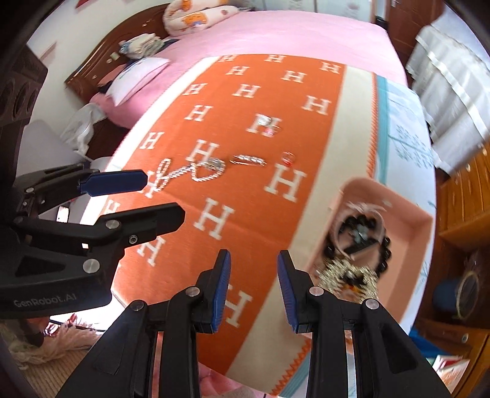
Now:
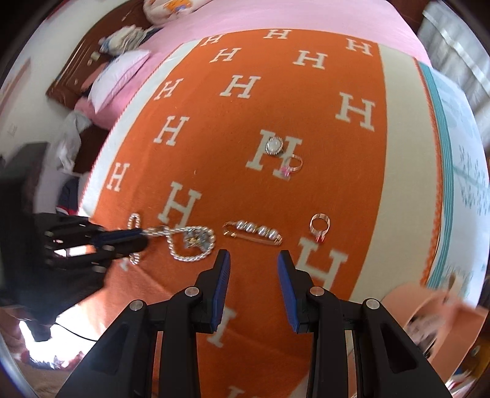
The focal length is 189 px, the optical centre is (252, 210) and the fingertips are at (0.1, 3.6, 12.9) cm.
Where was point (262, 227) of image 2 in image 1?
[255, 158]
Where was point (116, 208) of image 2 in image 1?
[148, 158]
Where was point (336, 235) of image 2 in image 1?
[298, 162]
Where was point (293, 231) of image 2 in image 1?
[273, 160]
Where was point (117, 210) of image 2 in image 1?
[150, 159]
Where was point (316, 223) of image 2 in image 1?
[286, 156]
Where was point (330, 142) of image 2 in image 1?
[297, 120]
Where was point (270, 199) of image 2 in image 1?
[260, 145]
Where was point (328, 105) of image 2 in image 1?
[299, 102]
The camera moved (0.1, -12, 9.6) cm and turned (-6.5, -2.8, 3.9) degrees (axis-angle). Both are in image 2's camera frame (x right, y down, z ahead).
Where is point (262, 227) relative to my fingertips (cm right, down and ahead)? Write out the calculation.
Match in image 1: (255, 158)
Lens distortion: small
Corrected for the turn = (255, 158) rotated by (6.5, 2.8, -3.9) degrees = (260, 134)
Shift in y = 134 - 227 = -93 px
Pixels from centre = 134 - 210 = -76 px
Depth = (focal length * move down - pixels from centre * move ahead) / shift = (189 * (-12) - (-76) * 9.6) / (-93) = (-2268 - (-729.6)) / (-93) = -1538.4 / (-93) = 16.5 cm
Right of the camera = (x - centre x) * depth / focal length = (262 - 252) * 16.5 / 189 = 0.9 cm
Down from the camera = (y - centre y) * depth / focal length = (227 - 210) * 16.5 / 189 = 1.5 cm
From the fingertips = (right, down, depth) - fingertips = (0.9, 1.5, 16.5) - (0.1, 3.6, 12.9) = (0.8, -2.1, 3.6) cm
Between the fingers? no
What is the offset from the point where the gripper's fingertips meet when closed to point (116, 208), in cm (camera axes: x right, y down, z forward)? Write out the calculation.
Match in image 1: (148, 158)
Lens distortion: too large to triangulate
Depth by eye: about 21.9 cm
Right of the camera: about -19.7 cm
Down from the camera: about -0.4 cm
From the fingertips = (right, down, depth) - fingertips = (-19.7, -0.4, 21.9) - (0.1, 3.6, 12.9) = (-19.8, -4.0, 9.0) cm
Between the fingers? no
